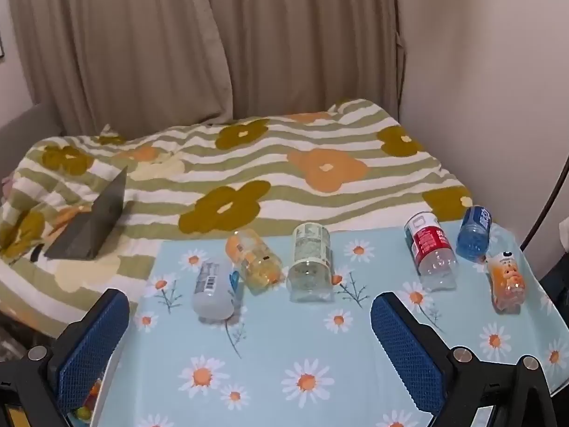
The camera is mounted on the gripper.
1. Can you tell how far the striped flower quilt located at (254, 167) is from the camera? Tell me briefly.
The z-distance from the camera to the striped flower quilt located at (254, 167) is 1042mm.
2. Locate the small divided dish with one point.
I can't tell, because I don't see any small divided dish.
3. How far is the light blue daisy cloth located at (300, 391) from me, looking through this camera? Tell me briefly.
In camera coordinates, the light blue daisy cloth located at (300, 391) has a depth of 293mm.
